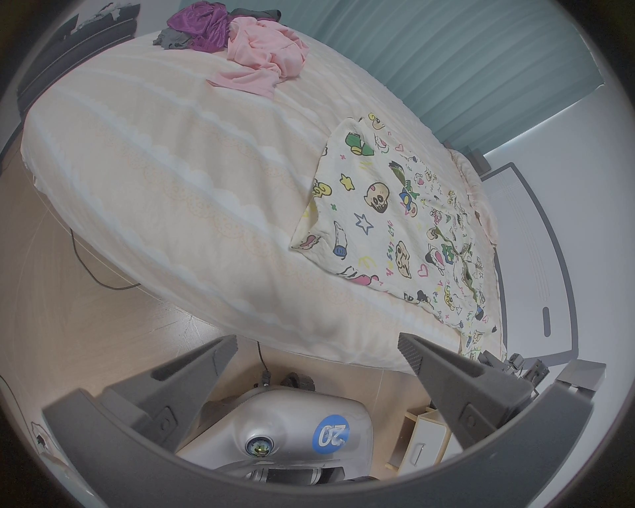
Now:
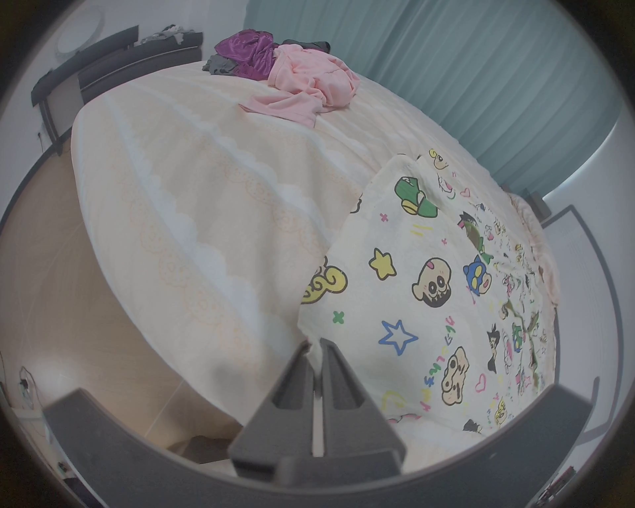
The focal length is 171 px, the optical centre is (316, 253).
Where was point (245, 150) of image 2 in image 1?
[227, 122]
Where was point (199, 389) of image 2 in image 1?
[231, 292]
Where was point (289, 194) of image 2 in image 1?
[268, 152]
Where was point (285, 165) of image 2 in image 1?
[260, 132]
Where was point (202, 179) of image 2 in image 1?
[202, 145]
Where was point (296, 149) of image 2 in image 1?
[266, 119]
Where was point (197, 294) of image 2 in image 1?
[223, 220]
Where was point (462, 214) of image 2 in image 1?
[391, 162]
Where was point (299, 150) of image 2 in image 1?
[267, 119]
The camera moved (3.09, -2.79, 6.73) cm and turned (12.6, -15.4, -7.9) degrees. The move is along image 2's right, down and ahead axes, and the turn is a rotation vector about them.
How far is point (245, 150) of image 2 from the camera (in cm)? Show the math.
Match in image 1: (227, 122)
Lens distortion: too large to triangulate
Depth ≈ 13.8 cm
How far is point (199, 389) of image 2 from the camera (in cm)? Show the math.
Match in image 1: (231, 292)
Lens distortion: too large to triangulate
Depth ≈ 7.5 cm
